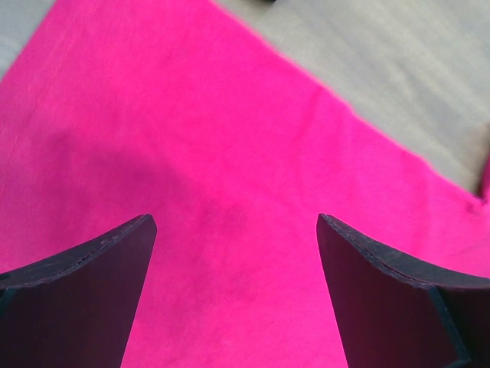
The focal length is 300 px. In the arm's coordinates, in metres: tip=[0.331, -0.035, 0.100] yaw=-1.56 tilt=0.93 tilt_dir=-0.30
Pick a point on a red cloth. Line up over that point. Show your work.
Red cloth: at (142, 106)
Spot straight below the gripper: (197, 207)
Error right in the image ≈ -0.039 m
Error up in the image ≈ 0.072 m
Image right, in the arm's axes = (cos(yaw), sin(yaw)) = (cos(-1.56), sin(-1.56)) = (0.011, -1.000)
Image up, in the arm's axes = (-sin(yaw), cos(yaw)) = (1.000, 0.011)
Move = error right × image right + error up × image up = -0.039 × (0.011, -1.000) + 0.072 × (1.000, 0.011) = (0.072, 0.040) m
Target = tip + move = (0.331, -0.035) + (0.072, 0.040) = (0.403, 0.005) m
Distance to move = √(0.072² + 0.040²) = 0.082 m
Lined up before the move (within 0.02 m)? 0.082 ≥ 0.02, so no
